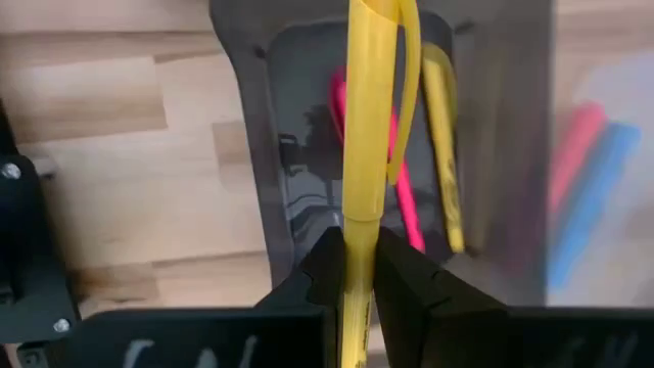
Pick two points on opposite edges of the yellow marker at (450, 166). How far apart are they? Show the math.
Real size ≈ 14.3 cm
Endpoints: (434, 45), (462, 250)
Size in the image = sqrt((462 - 434)^2 + (250 - 45)^2) = 207 px
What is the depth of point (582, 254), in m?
0.253
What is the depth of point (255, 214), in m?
0.234
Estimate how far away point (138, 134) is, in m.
0.216
